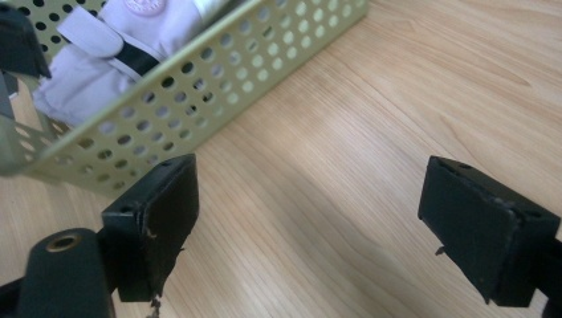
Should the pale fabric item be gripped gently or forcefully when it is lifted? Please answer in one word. Gently
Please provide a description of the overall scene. A perforated plastic container holding pale fabric items stands at the upper left on a light surface with a wood-grain pattern. Two dark gripper jaws extend into view from the lower left and lower right. The surface between the jaws is empty.
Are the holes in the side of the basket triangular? No, the holes in the side of the basket are round.
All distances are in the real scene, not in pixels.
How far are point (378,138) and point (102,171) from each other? 189 millimetres.
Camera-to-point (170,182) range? 76 millimetres.
